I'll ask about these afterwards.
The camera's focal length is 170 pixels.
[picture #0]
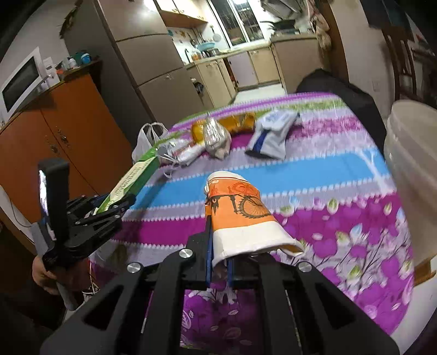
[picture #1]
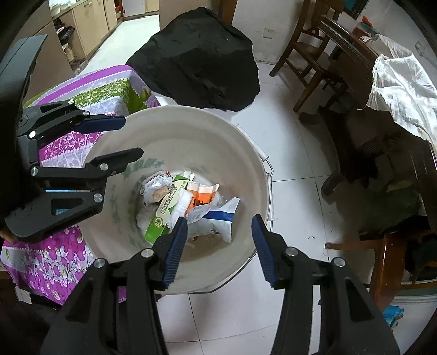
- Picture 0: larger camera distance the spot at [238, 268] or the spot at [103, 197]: the spot at [103, 197]
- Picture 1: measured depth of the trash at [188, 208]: 33.6 centimeters
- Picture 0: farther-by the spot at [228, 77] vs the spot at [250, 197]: 220.3 centimeters
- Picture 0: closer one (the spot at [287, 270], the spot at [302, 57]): the spot at [287, 270]
